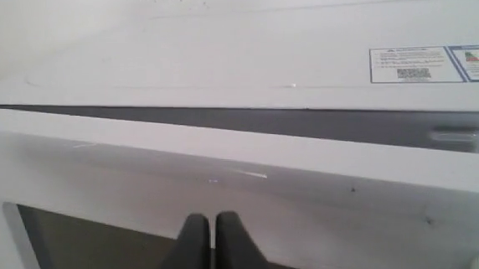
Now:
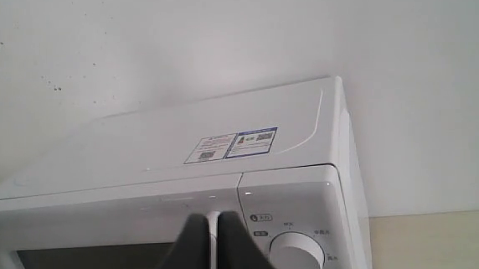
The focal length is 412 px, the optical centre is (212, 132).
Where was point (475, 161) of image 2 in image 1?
out of view
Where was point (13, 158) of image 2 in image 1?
[9, 65]
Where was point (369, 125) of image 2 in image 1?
out of view
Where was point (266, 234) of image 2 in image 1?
out of view
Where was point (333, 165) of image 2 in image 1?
out of view
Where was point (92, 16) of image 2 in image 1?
out of view
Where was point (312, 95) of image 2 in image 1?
out of view
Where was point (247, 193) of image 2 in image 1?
out of view
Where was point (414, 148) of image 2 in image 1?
out of view
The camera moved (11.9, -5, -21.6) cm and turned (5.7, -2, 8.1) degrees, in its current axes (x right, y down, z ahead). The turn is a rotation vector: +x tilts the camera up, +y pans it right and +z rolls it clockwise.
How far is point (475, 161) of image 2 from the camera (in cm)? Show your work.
Match in image 1: out of view, so can't triangulate
Depth by eye ≈ 59.6 cm
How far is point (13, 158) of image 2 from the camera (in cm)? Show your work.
Match in image 1: (9, 65)
Lens distortion: small
With the camera's turn undone = (9, 65) rotated by (-5.7, 2, -8.1) degrees = (24, 135)
Disparity in y = 135 - 158 = -23 px
Pixels from centre = 135 - 132 = 3 px
Depth = (focal length · move down - pixels from centre · move ahead) / disparity = (412 · (-5) - 3 · (-21.6)) / (-23) = (-2060 - (-64.8)) / (-23) = -1995.2 / (-23) = 86.7 cm
